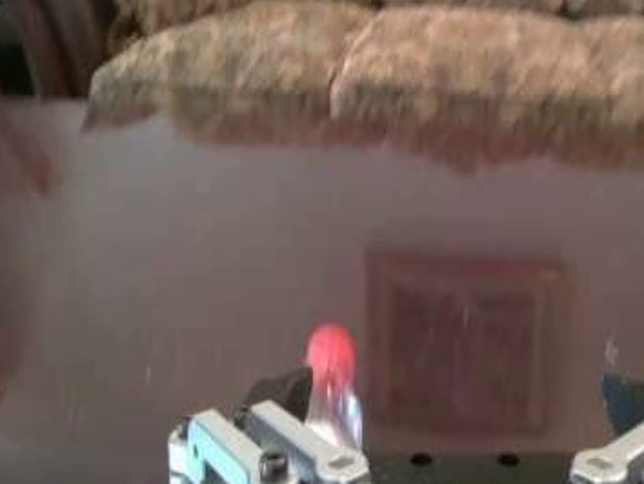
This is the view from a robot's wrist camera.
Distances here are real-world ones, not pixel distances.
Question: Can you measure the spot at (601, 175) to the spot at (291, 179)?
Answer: 15.1 in.

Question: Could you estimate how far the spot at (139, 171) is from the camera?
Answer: 30.3 in.

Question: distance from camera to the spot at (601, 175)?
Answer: 27.2 in.

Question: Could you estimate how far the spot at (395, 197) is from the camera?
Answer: 26.8 in.

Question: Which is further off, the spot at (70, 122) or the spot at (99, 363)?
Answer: The spot at (70, 122).

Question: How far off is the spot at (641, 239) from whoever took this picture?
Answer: 22.5 in.

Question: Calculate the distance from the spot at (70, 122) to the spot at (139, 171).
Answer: 7.6 in.

